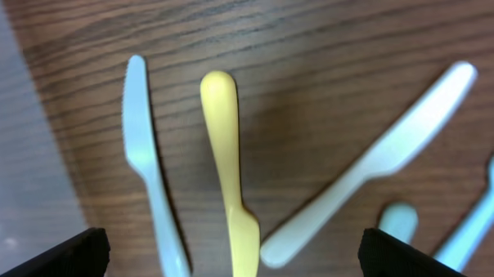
The approach depth from the fingertips to the white plastic utensil seen at <410, 133> is about 8.4 cm.
The lateral correction needed for the white plastic utensil seen at <410, 133> is to the right.
